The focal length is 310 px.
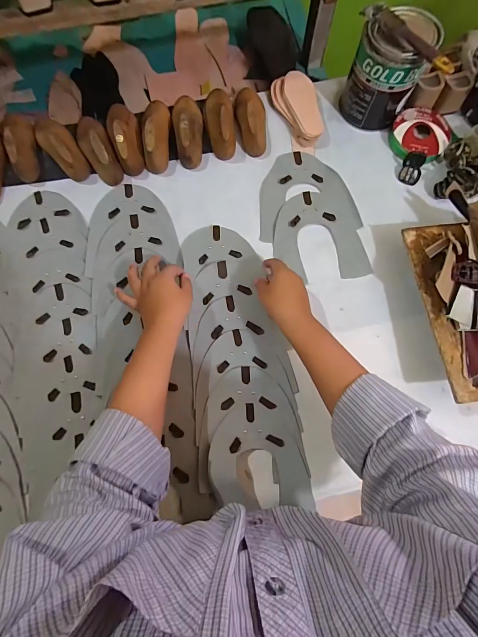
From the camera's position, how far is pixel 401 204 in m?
0.537

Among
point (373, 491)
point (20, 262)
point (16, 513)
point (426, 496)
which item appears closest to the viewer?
point (426, 496)

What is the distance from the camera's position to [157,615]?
161 mm

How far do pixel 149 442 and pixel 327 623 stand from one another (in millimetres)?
214

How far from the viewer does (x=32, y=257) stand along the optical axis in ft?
1.667

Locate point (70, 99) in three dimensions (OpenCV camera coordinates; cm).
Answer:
(-39.3, -51.0, 72.9)

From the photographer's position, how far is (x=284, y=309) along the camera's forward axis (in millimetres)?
403

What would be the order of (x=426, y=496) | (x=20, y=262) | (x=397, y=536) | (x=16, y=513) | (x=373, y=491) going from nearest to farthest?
(x=397, y=536) → (x=426, y=496) → (x=373, y=491) → (x=16, y=513) → (x=20, y=262)

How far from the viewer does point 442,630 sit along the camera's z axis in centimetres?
15.6

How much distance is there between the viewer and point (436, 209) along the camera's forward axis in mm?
534

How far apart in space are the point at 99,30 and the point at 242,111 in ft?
1.858

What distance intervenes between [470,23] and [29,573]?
58.53 inches

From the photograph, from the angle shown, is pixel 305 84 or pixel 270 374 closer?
pixel 270 374

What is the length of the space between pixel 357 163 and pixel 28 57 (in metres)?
0.853

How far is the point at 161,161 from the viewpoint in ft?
1.743

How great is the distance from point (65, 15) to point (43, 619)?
2.444ft

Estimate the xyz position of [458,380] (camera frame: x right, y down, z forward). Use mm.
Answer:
(287, 81, 409)

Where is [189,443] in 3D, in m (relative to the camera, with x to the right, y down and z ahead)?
(-0.071, 0.177, 0.443)

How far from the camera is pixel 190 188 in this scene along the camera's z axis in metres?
0.542

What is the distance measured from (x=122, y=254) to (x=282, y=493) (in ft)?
1.413

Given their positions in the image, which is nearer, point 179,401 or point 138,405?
point 138,405

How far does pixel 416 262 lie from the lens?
0.453 meters
